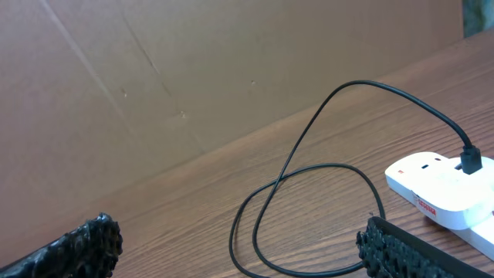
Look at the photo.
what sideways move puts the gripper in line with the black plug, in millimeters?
right 189 millimetres
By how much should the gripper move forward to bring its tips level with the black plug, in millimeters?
112 millimetres
